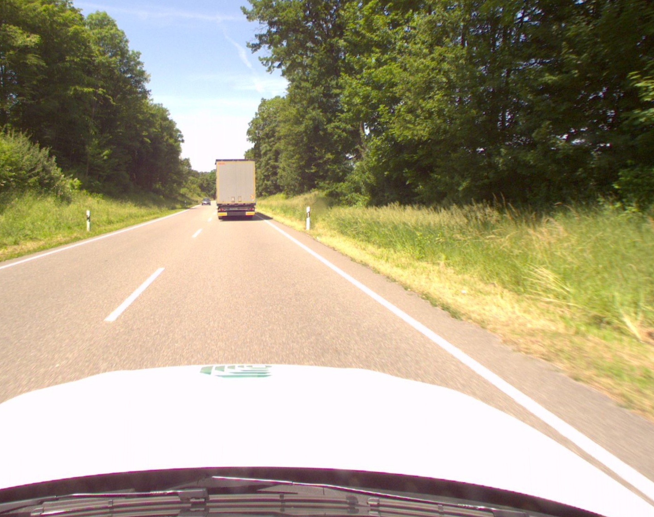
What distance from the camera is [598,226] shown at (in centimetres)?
1045

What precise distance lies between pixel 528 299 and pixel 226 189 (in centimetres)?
2148

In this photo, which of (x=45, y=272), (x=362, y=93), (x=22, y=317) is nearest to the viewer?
(x=22, y=317)

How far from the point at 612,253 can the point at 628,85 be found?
4093 millimetres

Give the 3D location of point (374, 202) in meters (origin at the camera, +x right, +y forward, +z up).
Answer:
(2.16, 23.12, 2.83)

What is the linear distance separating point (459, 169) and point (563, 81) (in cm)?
391

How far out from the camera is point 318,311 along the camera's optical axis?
612 cm

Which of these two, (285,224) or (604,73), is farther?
(285,224)

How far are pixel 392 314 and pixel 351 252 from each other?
5.76m

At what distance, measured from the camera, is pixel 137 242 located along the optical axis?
48.0ft

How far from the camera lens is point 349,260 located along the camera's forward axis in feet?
35.4

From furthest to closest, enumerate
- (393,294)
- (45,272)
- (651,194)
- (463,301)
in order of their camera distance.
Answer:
(651,194) > (45,272) > (393,294) > (463,301)

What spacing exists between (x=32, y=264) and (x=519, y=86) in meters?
12.9

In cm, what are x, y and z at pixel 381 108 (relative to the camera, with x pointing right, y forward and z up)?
(191, 1697, 560)

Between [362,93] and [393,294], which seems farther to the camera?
[362,93]

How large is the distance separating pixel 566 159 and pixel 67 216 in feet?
76.4

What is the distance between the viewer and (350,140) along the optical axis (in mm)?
31989

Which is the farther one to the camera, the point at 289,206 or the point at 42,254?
the point at 289,206

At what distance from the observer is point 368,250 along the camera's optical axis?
12576 mm

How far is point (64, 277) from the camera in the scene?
7.99 metres

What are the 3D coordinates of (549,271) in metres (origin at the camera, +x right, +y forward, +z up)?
(3.32, 7.97, -0.12)

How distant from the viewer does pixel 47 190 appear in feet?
89.0

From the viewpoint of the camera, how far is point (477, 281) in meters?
9.38
